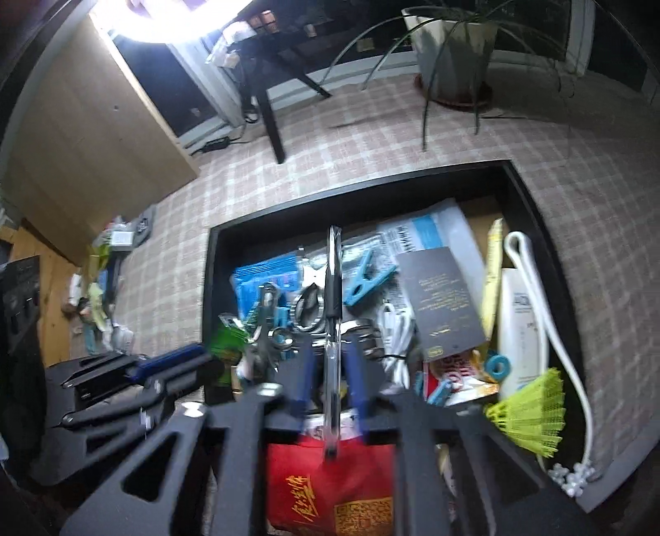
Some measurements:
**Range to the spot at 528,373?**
14.0 centimeters

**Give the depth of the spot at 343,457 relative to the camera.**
11.7 centimeters

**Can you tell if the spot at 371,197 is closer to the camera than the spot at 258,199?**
Yes

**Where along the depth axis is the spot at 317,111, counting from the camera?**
35.4 centimeters

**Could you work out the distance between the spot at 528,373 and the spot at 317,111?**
43.7 centimeters

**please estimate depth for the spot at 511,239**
17.9 centimeters

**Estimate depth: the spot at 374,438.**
6.5 centimeters

